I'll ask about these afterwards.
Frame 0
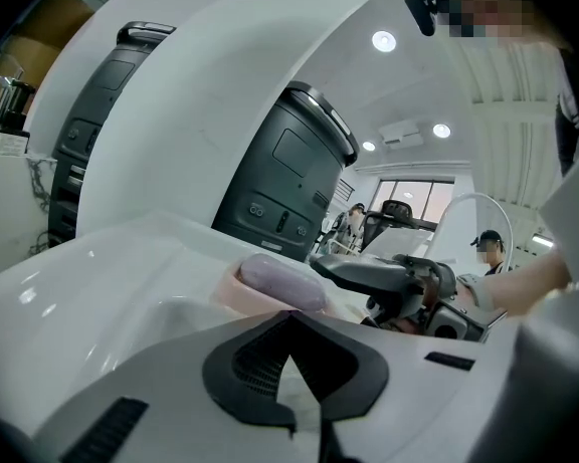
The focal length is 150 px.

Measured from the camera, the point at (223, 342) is 6.0 cm away.
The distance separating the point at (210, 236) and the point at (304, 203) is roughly 48.2 cm.
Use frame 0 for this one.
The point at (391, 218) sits 115.8 cm from the camera.
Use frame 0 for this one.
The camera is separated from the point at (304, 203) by 61.7 cm.
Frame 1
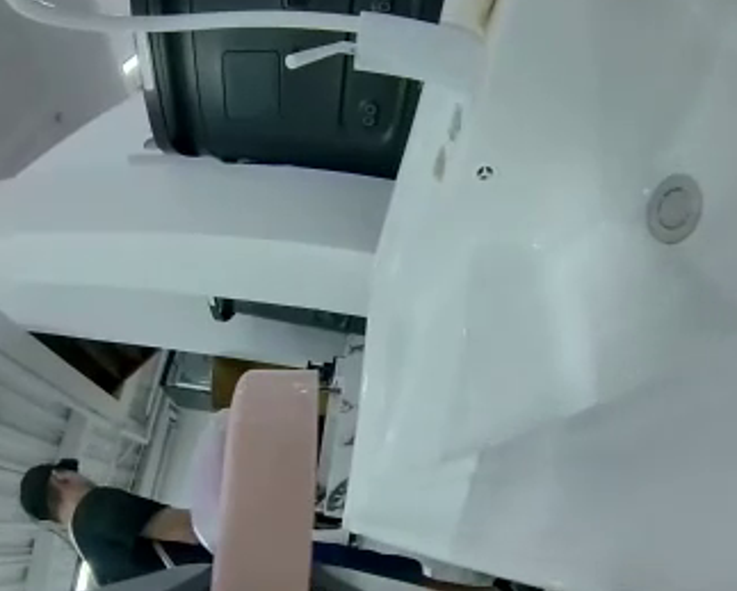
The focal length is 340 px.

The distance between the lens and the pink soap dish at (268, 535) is 6.6 cm.
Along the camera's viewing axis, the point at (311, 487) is 7.6 cm out.
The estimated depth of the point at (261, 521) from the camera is 6.8 cm.
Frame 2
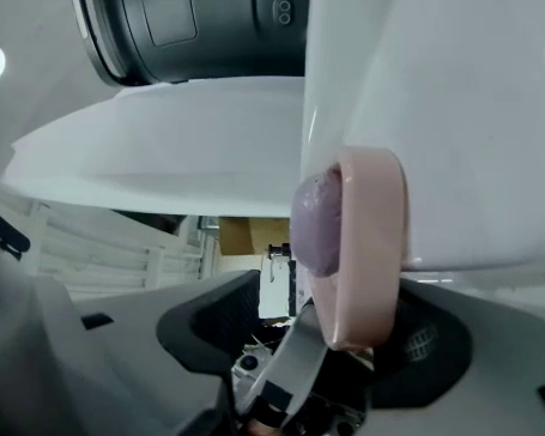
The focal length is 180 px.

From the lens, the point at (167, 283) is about 287.6 cm away.
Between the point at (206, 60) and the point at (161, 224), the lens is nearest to the point at (206, 60).
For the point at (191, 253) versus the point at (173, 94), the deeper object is the point at (191, 253).
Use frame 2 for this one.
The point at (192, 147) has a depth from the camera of 27.3 cm.
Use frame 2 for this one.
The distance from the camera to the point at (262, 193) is 29.0 cm.
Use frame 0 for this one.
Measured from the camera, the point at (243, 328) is 7.6 cm away.
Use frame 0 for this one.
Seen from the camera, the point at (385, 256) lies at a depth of 87.9 cm.
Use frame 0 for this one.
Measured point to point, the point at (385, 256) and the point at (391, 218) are 46.7 cm apart.
